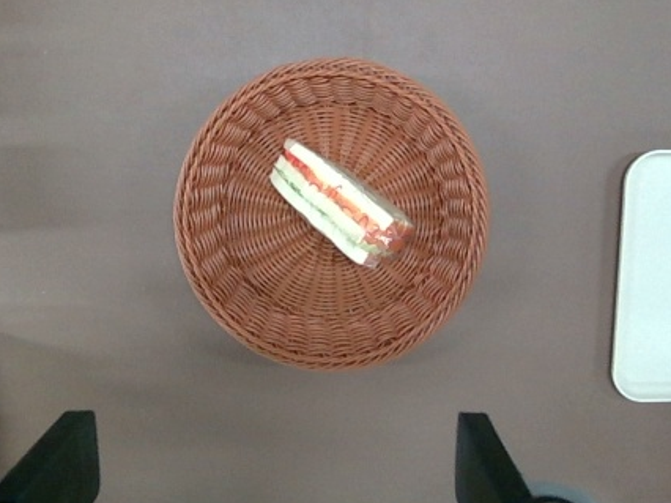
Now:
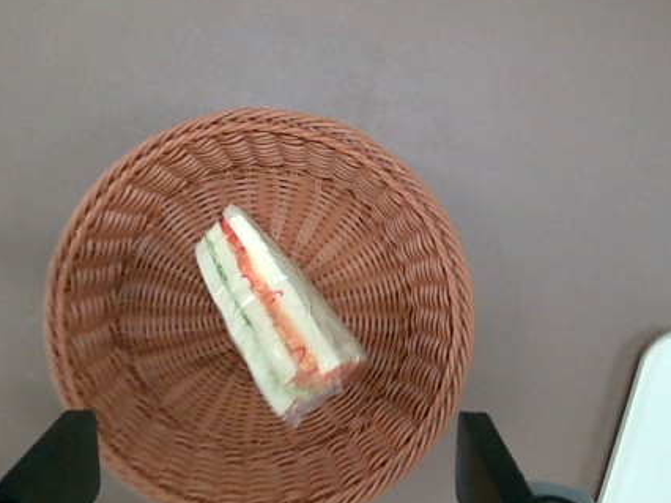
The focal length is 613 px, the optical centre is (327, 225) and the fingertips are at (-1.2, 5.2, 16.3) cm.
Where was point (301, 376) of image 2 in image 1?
[368, 235]
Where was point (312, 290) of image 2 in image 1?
[362, 185]
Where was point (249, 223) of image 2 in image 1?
[304, 147]
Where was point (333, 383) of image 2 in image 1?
[392, 238]
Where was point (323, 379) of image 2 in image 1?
[385, 232]
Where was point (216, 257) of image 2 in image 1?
[287, 178]
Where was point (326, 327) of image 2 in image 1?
[379, 202]
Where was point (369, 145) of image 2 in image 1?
[376, 68]
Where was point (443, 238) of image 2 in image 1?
[447, 122]
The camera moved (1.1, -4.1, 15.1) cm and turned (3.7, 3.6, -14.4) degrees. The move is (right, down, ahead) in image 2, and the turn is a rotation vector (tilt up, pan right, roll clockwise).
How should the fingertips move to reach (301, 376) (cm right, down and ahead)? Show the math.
In image 1: (368, 235)
Lens distortion: small
With the camera's turn undone = (368, 235) rotated by (-3.7, -3.6, 14.4) degrees = (321, 279)
Shift in y = 279 - 376 = -97 px
Pixels from centre = 279 - 225 = 54 px
Depth = (focal length × move down - pixels from centre × move ahead) / shift = (613 × (-4.1) - 54 × 15.1) / (-97) = (-2513.3 - 815.4) / (-97) = -3328.7 / (-97) = 34.3 cm
Right of the camera = (x - centre x) × depth / focal length = (301 - 327) × 34.3 / 613 = -1.5 cm
Down from the camera = (y - centre y) × depth / focal length = (376 - 225) × 34.3 / 613 = 8.4 cm
From the fingertips = (right, down, depth) - fingertips = (-1.5, 8.4, 34.3) - (-1.2, 5.2, 16.3) = (-0.3, 3.2, 18.0) cm
If I closed now, would that point be between the fingertips? no
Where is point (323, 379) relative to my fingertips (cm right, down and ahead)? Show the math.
In image 1: (385, 232)
Lens distortion: small
With the camera's turn undone = (385, 232) rotated by (-3.7, -3.6, 14.4) degrees = (338, 281)
Shift in y = 281 - 379 = -98 px
Pixels from centre = 281 - 225 = 56 px
Depth = (focal length × move down - pixels from centre × move ahead) / shift = (613 × (-4.1) - 56 × 15.1) / (-98) = (-2513.3 - 845.6) / (-98) = -3358.9 / (-98) = 34.3 cm
Right of the camera = (x - centre x) × depth / focal length = (323 - 327) × 34.3 / 613 = -0.2 cm
Down from the camera = (y - centre y) × depth / focal length = (379 - 225) × 34.3 / 613 = 8.6 cm
From the fingertips = (right, down, depth) - fingertips = (-0.2, 8.6, 34.3) - (-1.2, 5.2, 16.3) = (1.0, 3.4, 18.0) cm
If I closed now, would that point be between the fingertips? no
